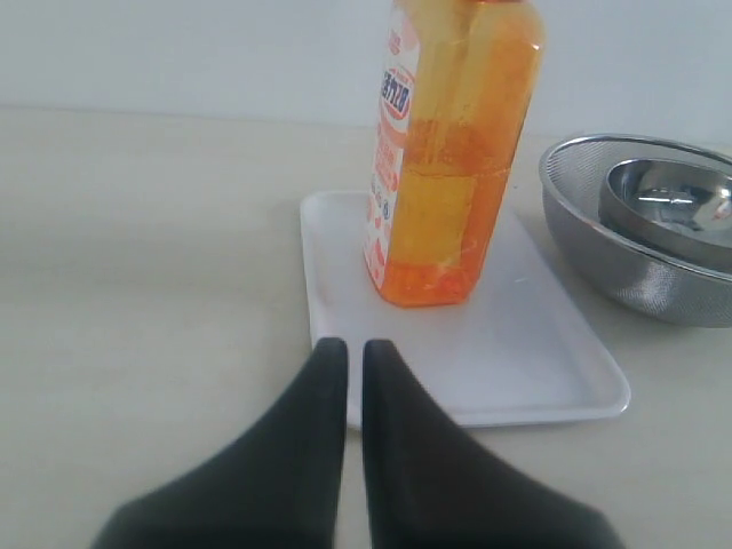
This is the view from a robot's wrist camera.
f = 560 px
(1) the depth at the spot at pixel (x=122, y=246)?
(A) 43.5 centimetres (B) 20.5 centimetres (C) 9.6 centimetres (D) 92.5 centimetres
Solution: A
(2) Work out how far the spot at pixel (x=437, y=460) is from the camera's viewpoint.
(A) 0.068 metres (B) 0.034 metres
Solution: A
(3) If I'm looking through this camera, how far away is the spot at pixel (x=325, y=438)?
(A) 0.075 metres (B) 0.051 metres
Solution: A
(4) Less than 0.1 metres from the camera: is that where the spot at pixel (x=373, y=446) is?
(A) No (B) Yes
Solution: B
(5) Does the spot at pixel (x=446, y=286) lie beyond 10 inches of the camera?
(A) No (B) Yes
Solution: B
